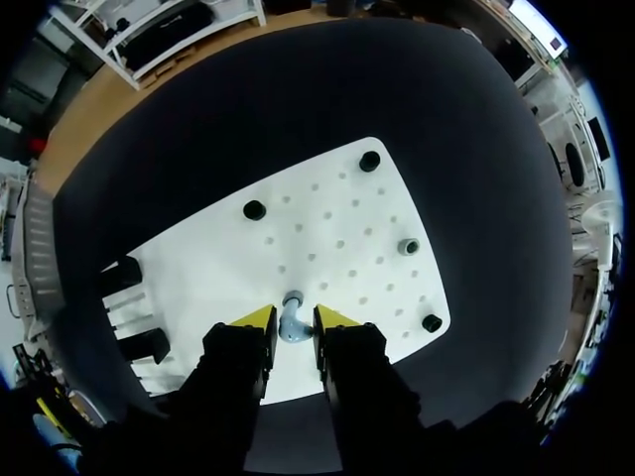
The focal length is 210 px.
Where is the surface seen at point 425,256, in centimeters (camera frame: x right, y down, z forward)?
(8.4, 1.7, 12.8)

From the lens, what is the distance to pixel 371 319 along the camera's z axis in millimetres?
127

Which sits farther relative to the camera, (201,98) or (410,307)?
(201,98)

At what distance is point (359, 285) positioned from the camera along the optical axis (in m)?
0.129

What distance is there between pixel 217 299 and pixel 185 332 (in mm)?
45

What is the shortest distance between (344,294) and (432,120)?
16.3 centimetres

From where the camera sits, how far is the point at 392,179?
0.436 ft

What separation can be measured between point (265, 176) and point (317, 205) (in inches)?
1.70

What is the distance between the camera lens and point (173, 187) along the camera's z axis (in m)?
0.146

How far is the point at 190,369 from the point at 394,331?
163mm

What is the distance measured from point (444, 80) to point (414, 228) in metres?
0.180

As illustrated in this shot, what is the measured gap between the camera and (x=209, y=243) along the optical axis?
0.135 metres

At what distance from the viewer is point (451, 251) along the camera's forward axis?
0.431ft

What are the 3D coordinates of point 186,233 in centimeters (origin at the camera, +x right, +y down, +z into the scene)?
(-8.6, 0.1, 13.6)

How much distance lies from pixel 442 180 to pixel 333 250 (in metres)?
0.103

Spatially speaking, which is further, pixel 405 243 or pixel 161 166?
pixel 161 166

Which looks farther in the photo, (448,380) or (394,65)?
(394,65)

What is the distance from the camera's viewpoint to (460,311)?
12.7 centimetres

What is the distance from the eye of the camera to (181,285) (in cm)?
13.3

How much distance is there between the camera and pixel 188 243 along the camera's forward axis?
5.35 inches

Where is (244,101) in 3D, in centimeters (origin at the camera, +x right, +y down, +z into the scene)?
(-5.0, -11.1, 14.9)
